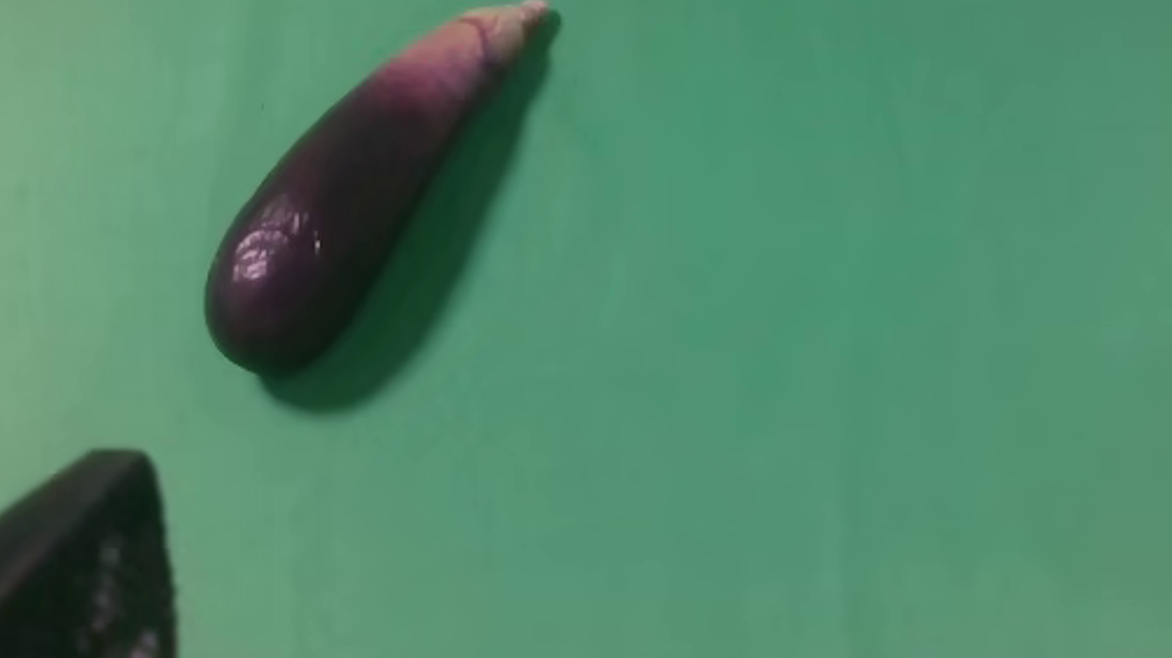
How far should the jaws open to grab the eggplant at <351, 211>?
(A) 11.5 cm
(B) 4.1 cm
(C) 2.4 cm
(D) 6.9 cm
(B) 4.1 cm
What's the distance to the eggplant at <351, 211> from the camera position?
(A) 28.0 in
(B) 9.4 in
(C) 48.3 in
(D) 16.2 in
(D) 16.2 in
